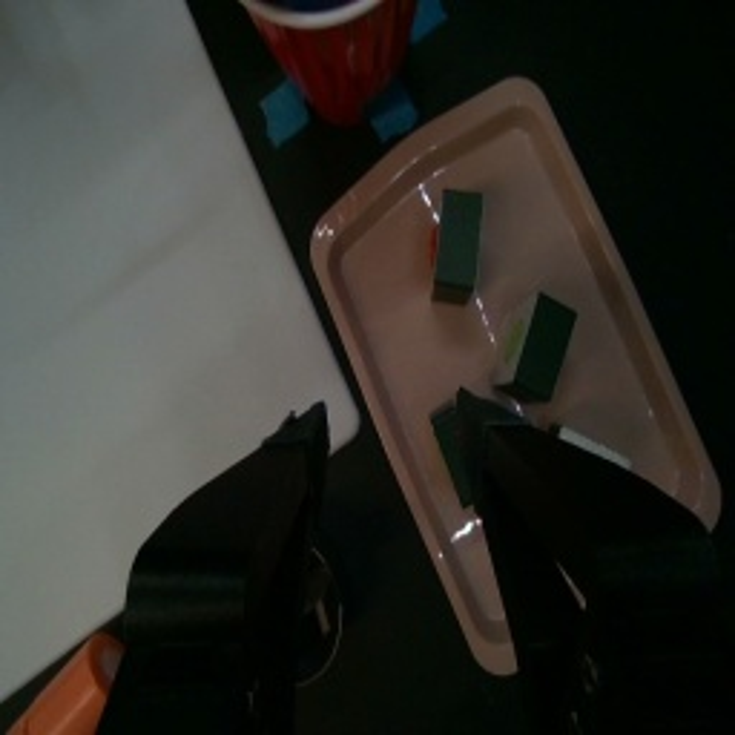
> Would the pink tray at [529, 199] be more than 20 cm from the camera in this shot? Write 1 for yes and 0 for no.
1
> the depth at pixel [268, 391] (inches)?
10.1 in
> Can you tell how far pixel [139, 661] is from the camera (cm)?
6.9 cm
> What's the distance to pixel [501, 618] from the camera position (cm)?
24.7 cm
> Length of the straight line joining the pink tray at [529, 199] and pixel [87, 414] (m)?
0.274 m
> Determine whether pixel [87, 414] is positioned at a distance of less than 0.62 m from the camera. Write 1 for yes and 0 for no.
1
